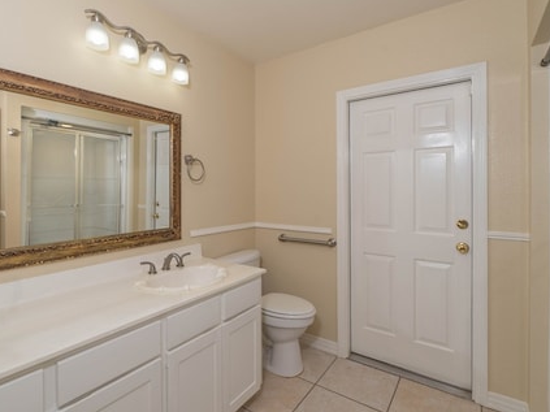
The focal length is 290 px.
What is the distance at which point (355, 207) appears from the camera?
224 centimetres

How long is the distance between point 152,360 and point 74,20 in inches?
64.5

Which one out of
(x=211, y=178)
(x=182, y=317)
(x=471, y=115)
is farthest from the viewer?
(x=211, y=178)

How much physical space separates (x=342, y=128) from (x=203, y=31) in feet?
4.00

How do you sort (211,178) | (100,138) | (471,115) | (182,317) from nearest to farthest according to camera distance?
1. (182,317)
2. (100,138)
3. (471,115)
4. (211,178)

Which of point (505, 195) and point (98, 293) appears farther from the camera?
point (505, 195)

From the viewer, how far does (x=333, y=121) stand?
2.26 metres

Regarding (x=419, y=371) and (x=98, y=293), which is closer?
(x=98, y=293)

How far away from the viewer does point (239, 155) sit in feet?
8.08

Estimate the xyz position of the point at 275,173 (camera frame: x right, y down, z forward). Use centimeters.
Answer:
(-1, -28, 254)

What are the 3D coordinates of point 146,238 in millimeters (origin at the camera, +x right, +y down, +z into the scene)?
(-791, 199, 1727)

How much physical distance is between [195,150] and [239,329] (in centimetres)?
125

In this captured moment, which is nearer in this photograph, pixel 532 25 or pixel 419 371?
pixel 532 25

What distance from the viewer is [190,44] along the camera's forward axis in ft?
6.60

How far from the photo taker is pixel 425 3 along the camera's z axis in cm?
184

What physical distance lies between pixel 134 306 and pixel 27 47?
124 centimetres

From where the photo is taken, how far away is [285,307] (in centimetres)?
203

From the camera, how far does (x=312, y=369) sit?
209cm

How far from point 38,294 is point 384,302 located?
82.2 inches

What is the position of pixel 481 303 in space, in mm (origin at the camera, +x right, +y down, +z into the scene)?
(1229, 585, 1790)

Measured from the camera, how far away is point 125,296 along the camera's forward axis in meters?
1.28

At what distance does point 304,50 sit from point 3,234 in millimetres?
2296

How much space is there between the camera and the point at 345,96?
2.20 meters
